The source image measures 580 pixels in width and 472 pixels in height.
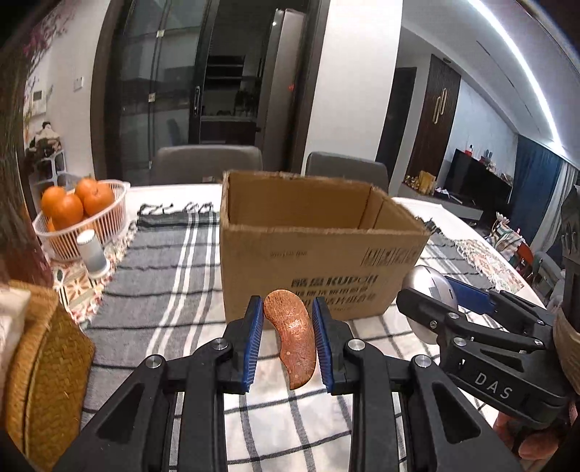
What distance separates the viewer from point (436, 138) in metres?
2.248

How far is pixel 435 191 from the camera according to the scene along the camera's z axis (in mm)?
2442

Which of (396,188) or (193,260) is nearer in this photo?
(193,260)

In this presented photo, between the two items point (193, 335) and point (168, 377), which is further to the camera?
point (193, 335)

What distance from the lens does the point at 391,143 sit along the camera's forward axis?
2.773m

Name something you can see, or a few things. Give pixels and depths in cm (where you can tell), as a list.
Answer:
- small white cylinder (92,254)
- open cardboard box (315,251): 19.7 cm

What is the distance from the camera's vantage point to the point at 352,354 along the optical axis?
71mm

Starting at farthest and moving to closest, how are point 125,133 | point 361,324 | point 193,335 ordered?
1. point 125,133
2. point 361,324
3. point 193,335

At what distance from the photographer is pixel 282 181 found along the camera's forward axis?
300 mm

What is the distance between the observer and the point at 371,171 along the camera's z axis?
0.812 m

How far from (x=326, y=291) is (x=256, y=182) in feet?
0.557

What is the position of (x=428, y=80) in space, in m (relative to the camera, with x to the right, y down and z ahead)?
(1.770, -2.079, 1.777)

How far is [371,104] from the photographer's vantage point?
1.292 metres

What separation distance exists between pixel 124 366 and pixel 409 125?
3341mm

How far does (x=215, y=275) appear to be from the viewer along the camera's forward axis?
1.085 ft

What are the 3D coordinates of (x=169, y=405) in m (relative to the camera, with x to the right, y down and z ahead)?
(-0.041, 0.055, 0.054)

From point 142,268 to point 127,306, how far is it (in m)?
0.081

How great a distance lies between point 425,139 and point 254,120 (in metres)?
2.414
